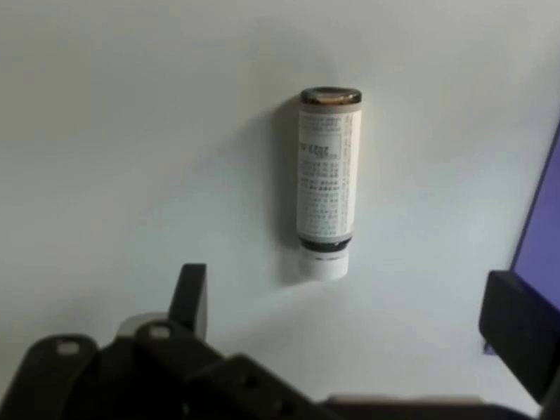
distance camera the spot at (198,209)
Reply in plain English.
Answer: The camera depth at the spot at (198,209) is 222 mm.
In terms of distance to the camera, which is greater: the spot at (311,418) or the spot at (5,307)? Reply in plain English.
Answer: Between the spot at (311,418) and the spot at (5,307), the greater distance from the camera belongs to the spot at (5,307).
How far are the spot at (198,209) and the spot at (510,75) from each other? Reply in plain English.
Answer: The spot at (510,75) lies at a distance from the spot at (198,209) of about 139 mm.
